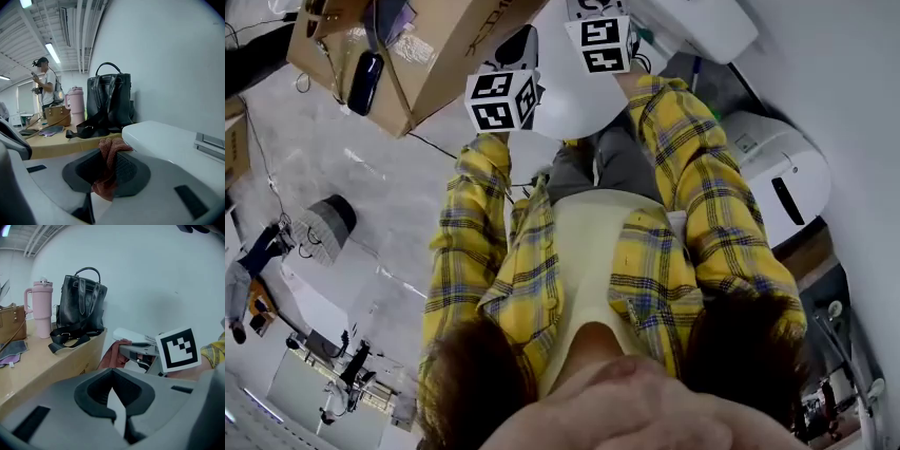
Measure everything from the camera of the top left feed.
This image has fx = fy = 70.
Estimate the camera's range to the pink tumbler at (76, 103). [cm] 36.3
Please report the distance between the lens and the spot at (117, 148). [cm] 9.0
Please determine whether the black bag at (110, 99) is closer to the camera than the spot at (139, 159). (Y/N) N.
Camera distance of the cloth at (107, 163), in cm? 9.0
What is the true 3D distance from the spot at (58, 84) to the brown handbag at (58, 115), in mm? 1051
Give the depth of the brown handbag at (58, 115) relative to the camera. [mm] 394
